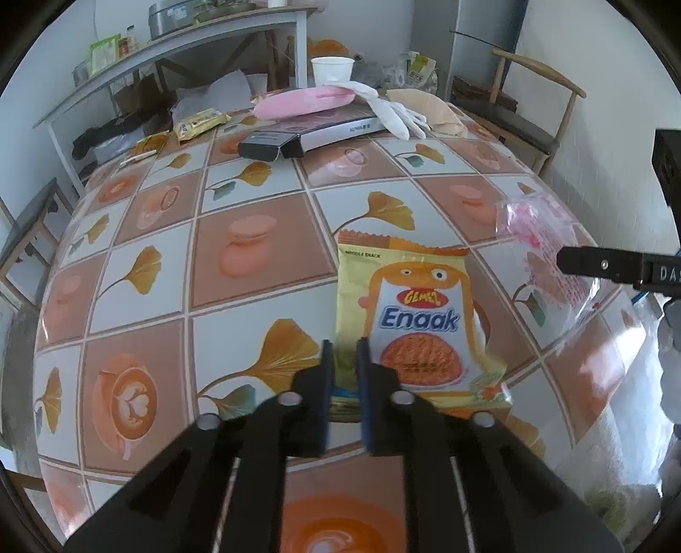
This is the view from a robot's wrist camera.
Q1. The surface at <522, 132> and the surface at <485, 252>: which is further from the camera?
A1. surface at <522, 132>

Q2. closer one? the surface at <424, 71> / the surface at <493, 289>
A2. surface at <493, 289>

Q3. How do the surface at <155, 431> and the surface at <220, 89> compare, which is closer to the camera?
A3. surface at <155, 431>

